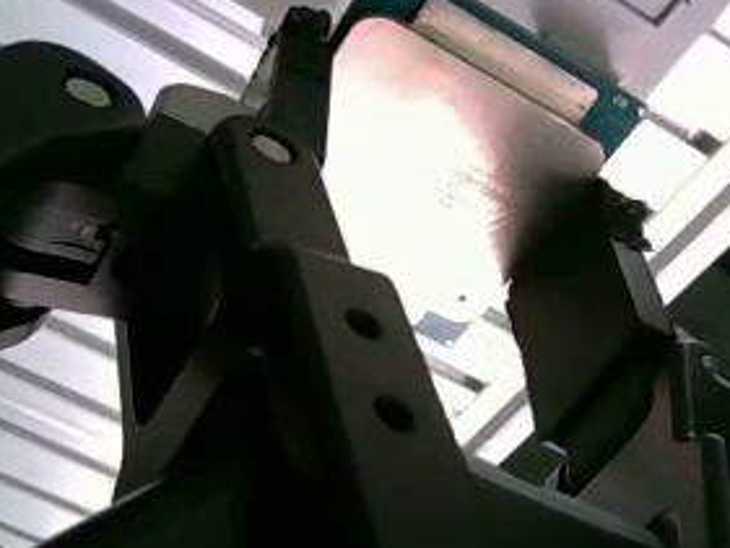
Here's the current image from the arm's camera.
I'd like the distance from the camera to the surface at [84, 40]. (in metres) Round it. 0.39
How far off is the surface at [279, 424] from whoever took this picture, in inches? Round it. 3
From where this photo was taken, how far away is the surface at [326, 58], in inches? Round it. 5
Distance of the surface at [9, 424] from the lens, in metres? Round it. 0.53
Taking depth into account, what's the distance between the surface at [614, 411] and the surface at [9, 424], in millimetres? 459
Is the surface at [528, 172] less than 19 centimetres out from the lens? yes
